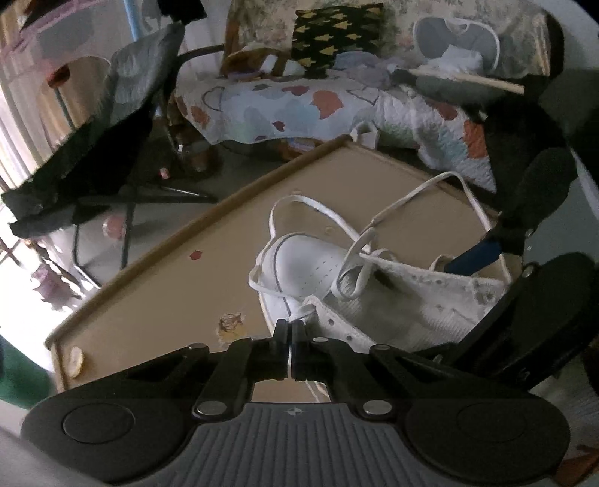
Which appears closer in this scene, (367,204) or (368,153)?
(367,204)

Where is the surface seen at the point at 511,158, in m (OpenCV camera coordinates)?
(0.522, -0.247, 0.504)

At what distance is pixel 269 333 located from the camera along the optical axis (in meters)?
0.219

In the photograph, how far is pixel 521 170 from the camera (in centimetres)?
49.3

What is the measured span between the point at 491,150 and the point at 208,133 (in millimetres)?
1020

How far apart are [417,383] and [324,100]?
32.68 inches

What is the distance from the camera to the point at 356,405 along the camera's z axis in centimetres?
6.0

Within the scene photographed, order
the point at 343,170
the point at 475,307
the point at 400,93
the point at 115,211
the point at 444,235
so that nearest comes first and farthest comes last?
the point at 475,307
the point at 444,235
the point at 343,170
the point at 400,93
the point at 115,211

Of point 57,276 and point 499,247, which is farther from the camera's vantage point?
point 57,276

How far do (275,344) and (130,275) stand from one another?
24.2 centimetres

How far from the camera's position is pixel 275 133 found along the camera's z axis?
882mm

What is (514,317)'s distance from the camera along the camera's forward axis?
0.303ft

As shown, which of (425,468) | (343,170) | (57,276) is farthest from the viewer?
(57,276)

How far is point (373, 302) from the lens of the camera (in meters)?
0.175

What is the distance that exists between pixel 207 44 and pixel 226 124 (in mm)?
1044

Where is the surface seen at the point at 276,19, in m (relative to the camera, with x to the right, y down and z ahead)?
(-0.093, -1.144, 0.970)

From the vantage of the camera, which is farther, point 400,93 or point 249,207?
point 400,93

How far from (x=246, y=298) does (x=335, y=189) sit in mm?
169

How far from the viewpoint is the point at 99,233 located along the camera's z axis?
1.074 meters

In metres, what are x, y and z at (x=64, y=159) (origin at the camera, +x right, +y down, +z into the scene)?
(-0.887, -0.384, 0.749)

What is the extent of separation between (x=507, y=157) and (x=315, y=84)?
2.089 ft

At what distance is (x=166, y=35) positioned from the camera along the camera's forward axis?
0.604m

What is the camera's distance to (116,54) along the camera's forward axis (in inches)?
28.80
